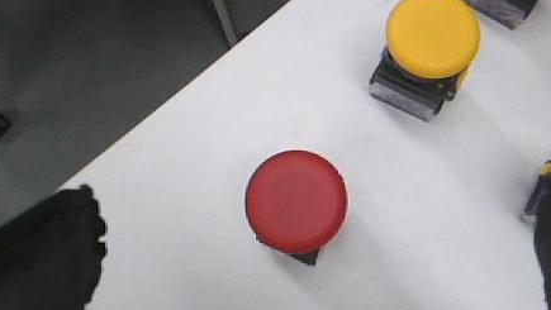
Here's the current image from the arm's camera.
Checking: how far is the red button at (297,190) from my camera right now? Answer in a sentence.
The distance between the lens and the red button at (297,190) is 23.1 centimetres.
From this photo, how wide is the red button at (297,190)? Tell me briefly.
The red button at (297,190) is roughly 3.7 centimetres across.
Let me check the distance from the red button at (297,190) to the yellow button at (432,28). Answer in a sentence.
The vector from the red button at (297,190) to the yellow button at (432,28) has a length of 8.4 centimetres.
